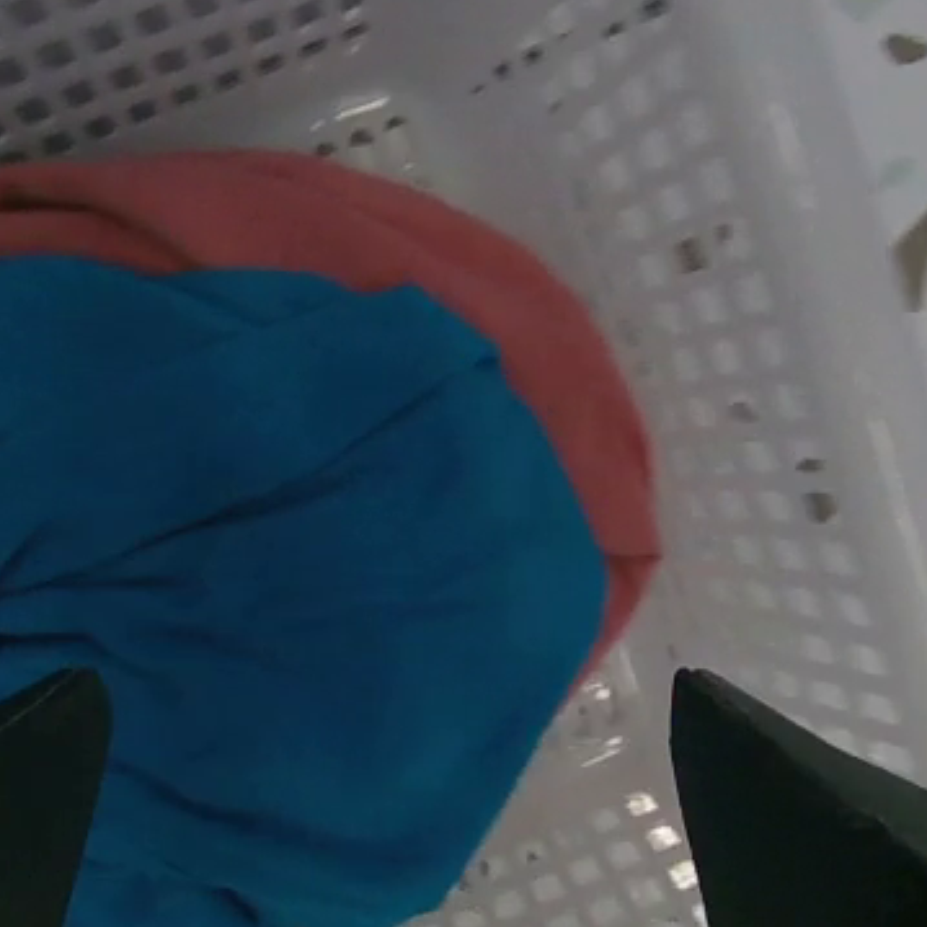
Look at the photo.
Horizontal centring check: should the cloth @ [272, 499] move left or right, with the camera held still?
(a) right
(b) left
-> (a) right
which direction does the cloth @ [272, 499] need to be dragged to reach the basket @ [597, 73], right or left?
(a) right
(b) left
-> (a) right
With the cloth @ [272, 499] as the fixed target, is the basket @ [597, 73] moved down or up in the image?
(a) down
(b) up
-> (a) down
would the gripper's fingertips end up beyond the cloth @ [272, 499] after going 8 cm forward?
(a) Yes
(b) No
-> (a) Yes
